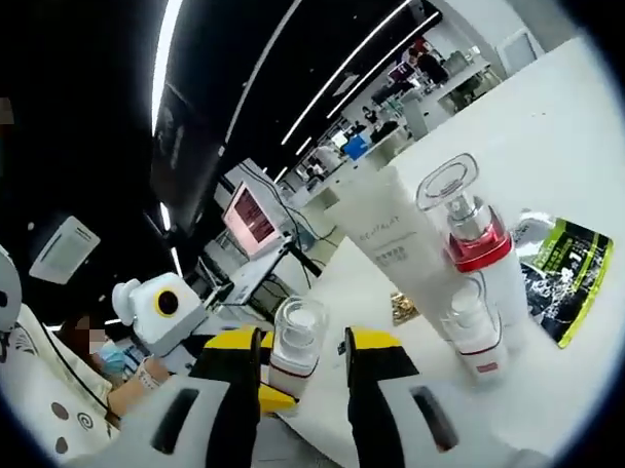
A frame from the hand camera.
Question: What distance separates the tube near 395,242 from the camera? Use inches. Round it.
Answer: Roughly 5 inches.

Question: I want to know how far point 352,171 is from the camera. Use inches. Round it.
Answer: Its depth is about 105 inches.

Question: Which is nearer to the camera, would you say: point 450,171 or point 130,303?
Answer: Pretty sure it's point 450,171.

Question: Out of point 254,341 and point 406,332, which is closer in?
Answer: I'd say point 254,341.

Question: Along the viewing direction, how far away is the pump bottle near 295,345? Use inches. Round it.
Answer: Close to 4 inches.

